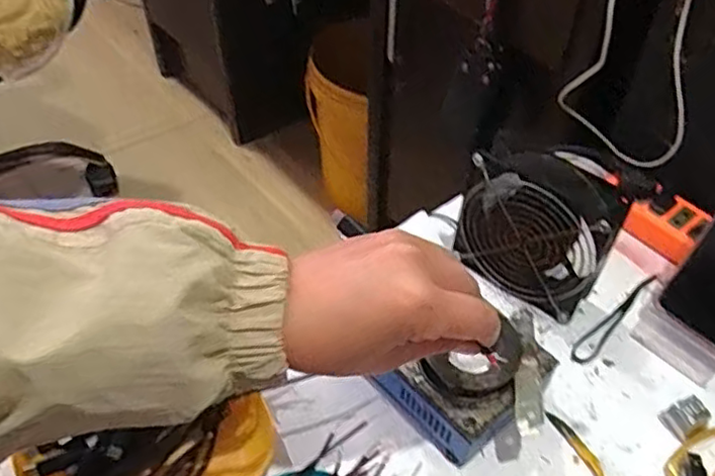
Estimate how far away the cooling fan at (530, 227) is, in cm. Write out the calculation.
Endpoints: (466, 189), (604, 265)
Real size: about 12.7 cm
Apparent size = sqrt((604 - 466)^2 + (265 - 189)^2) = 158 px
Focal length: about 650 px
Distance = focal length * real size / apparent size = 650 * 12.7 / 158 = 52.2 cm
